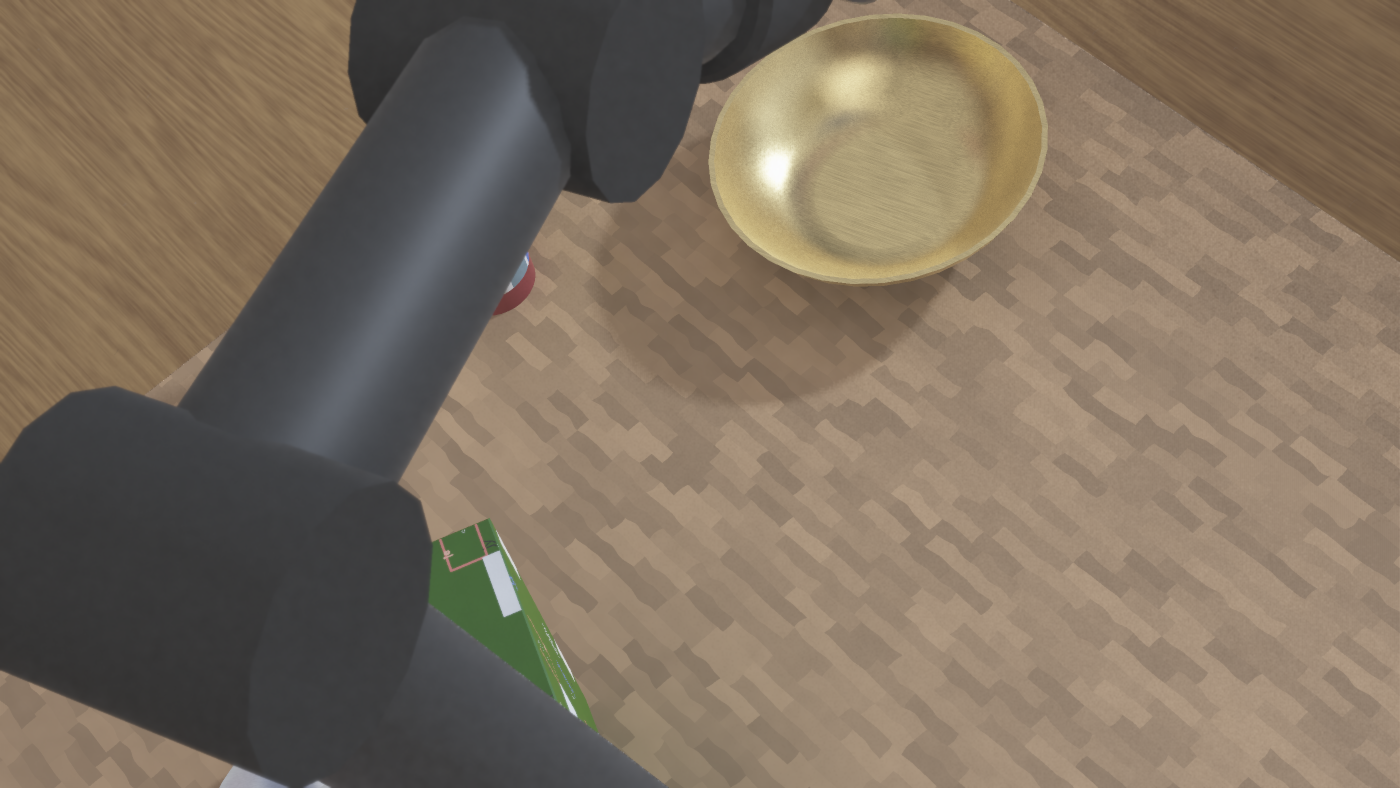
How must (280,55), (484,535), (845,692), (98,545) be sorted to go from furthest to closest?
(280,55) > (845,692) > (484,535) > (98,545)

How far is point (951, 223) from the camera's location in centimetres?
118.0

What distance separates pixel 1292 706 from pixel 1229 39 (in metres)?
1.22

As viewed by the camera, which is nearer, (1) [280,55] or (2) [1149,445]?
(2) [1149,445]

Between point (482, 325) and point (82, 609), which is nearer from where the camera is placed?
point (82, 609)

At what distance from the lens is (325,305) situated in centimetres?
52.0

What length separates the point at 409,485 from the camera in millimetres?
1160

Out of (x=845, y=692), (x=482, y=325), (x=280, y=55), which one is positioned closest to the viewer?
(x=482, y=325)

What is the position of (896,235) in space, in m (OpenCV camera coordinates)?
(0.102, -0.083, 1.183)

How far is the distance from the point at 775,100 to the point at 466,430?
0.797 feet

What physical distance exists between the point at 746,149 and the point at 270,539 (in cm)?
77.0

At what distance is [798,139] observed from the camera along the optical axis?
1220mm

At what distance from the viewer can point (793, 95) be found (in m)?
1.22

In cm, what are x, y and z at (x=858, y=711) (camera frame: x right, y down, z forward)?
(7.3, 14.7, 104.8)

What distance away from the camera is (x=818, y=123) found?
1224 millimetres

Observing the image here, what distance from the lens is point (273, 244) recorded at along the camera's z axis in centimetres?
219.5

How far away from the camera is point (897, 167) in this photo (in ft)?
3.96

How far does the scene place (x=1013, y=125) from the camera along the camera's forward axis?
1181 millimetres

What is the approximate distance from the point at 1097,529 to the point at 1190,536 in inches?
1.70

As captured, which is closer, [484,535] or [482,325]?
[482,325]

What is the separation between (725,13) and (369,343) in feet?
0.63

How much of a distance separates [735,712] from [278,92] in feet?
4.57

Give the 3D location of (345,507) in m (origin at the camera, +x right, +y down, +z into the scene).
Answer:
(-0.073, 0.023, 0.467)
